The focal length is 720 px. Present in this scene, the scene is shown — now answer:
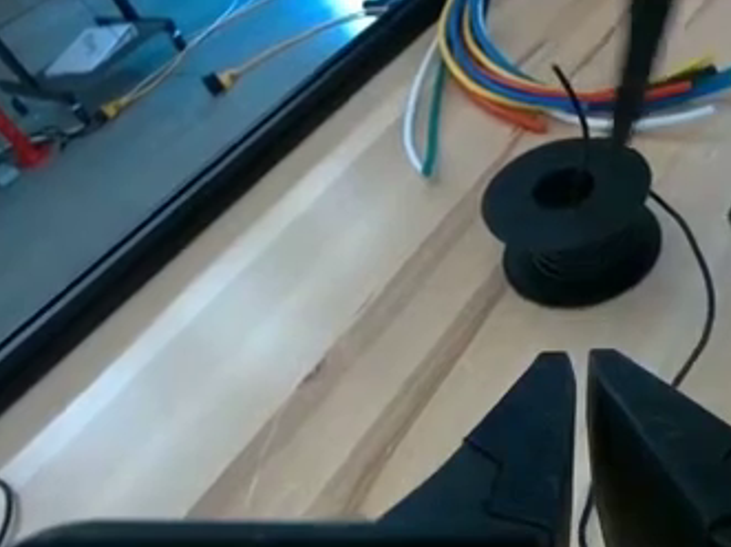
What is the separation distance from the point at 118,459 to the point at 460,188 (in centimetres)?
19.5

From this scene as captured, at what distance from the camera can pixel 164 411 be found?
328mm

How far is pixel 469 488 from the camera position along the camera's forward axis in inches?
2.49

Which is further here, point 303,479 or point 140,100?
point 140,100

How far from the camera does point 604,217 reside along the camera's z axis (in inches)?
9.92

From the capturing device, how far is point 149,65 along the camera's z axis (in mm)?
3326

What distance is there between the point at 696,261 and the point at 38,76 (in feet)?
11.689

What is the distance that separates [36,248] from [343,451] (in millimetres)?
2426

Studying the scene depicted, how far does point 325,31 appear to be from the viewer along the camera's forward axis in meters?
2.922

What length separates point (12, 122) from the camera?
3.050 metres

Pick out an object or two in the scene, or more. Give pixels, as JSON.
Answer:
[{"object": "multicoloured wires", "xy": [513, 27]}]

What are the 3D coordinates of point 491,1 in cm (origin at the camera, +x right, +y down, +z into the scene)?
(9.0, -19.4, 49.8)

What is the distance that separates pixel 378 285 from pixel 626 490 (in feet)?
0.840

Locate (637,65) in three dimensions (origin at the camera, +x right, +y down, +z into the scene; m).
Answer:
(0.076, -0.059, 0.189)

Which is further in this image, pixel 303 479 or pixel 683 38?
pixel 683 38

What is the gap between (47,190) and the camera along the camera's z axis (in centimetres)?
277.2

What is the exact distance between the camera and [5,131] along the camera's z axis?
303.5cm

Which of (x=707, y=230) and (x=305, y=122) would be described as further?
(x=305, y=122)
